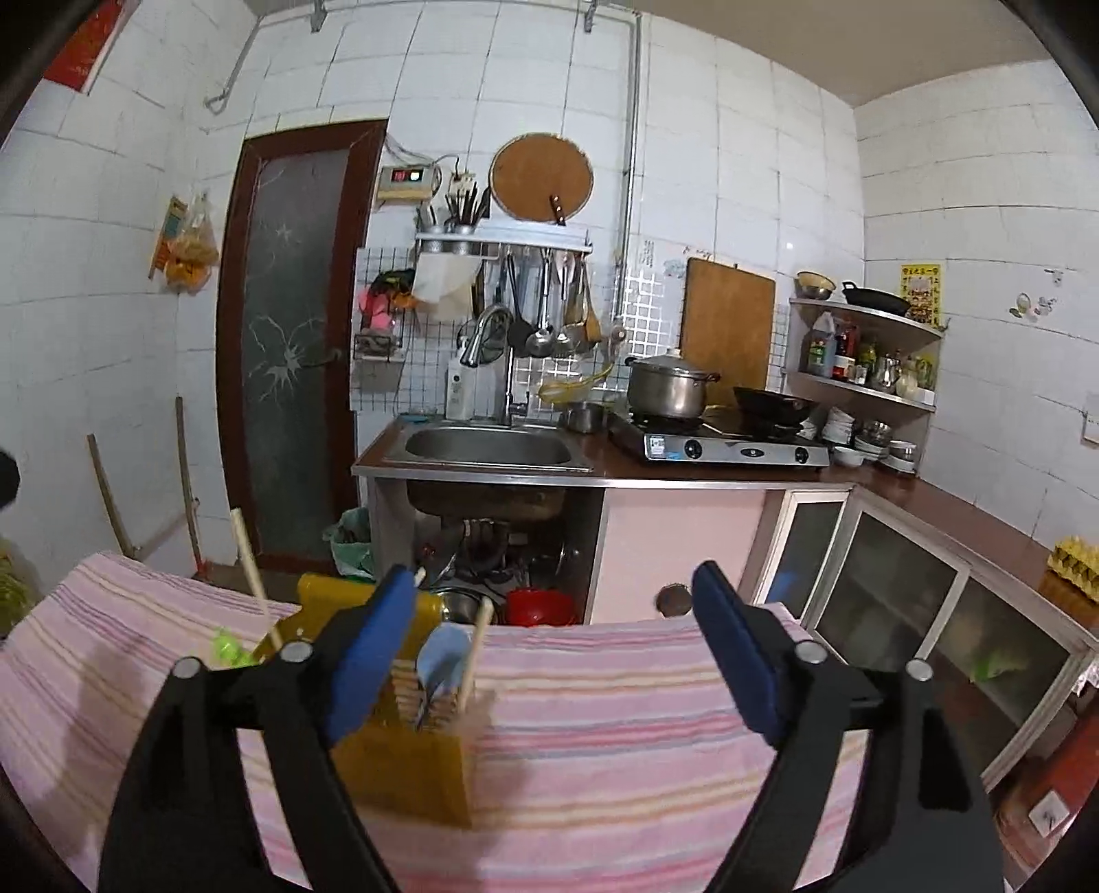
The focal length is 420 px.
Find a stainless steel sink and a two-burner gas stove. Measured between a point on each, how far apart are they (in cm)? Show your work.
Stainless steel sink: at (488, 447), depth ~ 119.0 cm
Two-burner gas stove: at (722, 447), depth ~ 113.5 cm
Gap across the image ~ 66.2 cm
Depth gap = 119.0 - 113.5 = 5.5 cm
Straight-line distance = sqrt(gap across the image**2 + depth gap**2) = sqrt(66.2**2 + 5.5**2) = 66.4 cm
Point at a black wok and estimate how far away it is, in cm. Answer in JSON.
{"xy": [773, 406], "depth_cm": 124.5}
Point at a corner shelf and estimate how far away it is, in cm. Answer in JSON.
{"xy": [866, 358], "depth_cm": 143.6}
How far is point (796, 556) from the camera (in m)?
1.235
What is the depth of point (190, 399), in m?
1.290
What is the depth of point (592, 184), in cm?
131.0
